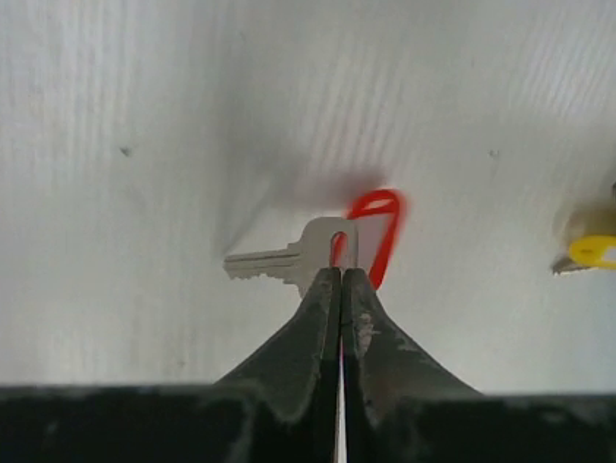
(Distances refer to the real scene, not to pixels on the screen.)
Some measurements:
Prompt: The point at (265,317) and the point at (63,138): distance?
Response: Approx. 8.7 centimetres

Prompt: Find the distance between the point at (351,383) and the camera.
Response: Approx. 8.0 centimetres

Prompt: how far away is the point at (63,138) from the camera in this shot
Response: Approx. 16.6 centimetres

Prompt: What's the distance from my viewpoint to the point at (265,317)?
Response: Approx. 20.4 centimetres

